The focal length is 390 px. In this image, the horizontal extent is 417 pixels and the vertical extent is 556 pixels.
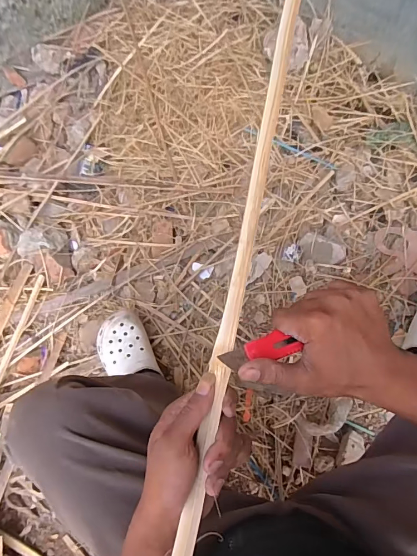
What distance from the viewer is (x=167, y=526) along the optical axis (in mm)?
284

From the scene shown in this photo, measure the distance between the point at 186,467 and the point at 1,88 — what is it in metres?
1.127

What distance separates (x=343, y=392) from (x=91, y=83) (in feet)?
3.451

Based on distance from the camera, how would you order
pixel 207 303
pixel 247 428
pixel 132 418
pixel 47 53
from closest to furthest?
1. pixel 132 418
2. pixel 247 428
3. pixel 207 303
4. pixel 47 53

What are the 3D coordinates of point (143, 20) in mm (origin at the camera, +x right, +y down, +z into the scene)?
(-151, -596, 1060)

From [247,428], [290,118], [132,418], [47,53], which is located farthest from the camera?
[47,53]

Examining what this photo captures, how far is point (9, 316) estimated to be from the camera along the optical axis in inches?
34.48

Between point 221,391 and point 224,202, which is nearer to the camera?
point 221,391

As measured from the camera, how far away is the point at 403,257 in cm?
83.6

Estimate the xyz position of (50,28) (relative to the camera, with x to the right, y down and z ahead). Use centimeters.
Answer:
(-38.8, -59.7, 110.4)

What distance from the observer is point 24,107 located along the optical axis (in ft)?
3.576

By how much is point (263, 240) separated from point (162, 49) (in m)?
0.525

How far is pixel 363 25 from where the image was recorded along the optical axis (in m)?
0.937

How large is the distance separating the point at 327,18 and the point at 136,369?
894 millimetres

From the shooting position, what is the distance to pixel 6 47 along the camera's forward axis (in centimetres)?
106.0

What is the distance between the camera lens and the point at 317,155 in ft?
3.083

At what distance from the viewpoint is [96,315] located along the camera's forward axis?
0.886 m

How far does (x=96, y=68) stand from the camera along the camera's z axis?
43.17 inches

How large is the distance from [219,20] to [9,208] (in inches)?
25.97

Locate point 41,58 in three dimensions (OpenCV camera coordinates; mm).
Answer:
(-411, -524, 1093)

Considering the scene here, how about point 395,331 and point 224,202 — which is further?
point 224,202

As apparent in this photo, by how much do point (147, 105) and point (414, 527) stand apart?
39.01 inches
